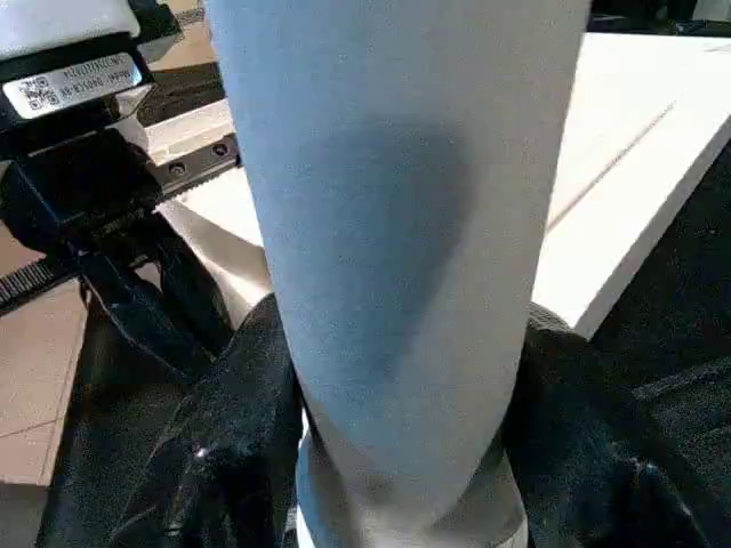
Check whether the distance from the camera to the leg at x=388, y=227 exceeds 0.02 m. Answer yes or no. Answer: yes
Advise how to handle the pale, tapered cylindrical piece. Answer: Grip it evenly from both sides and keep it steady so it doesn't slip or get scratched.
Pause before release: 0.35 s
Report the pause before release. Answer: The pause before release is 0.35 s.
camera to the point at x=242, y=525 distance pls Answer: 0.064 m
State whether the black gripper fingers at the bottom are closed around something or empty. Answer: They are closed around the pale cylindrical piece.
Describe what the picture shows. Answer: A close-up view shows a pale cylindrical piece between black gripper fingers, with a white panel behind it on the right and another piece of black robotic hardware on the left.
